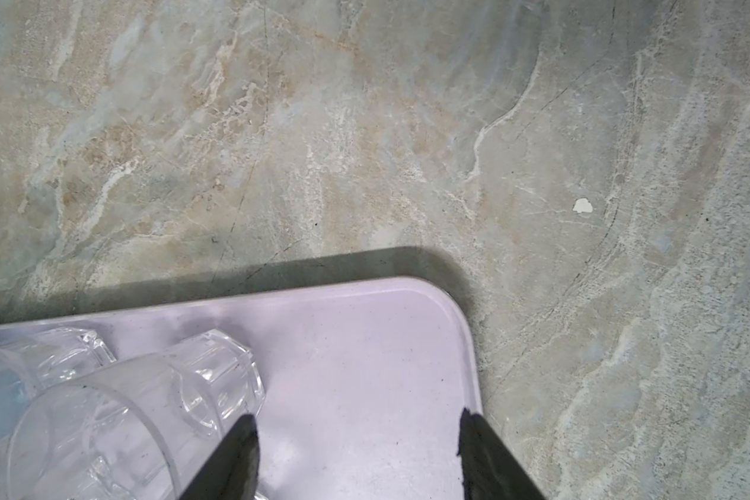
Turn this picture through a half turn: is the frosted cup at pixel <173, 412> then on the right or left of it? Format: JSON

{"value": "right"}

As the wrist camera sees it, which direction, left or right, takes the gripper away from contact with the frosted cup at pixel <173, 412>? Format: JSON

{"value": "right"}

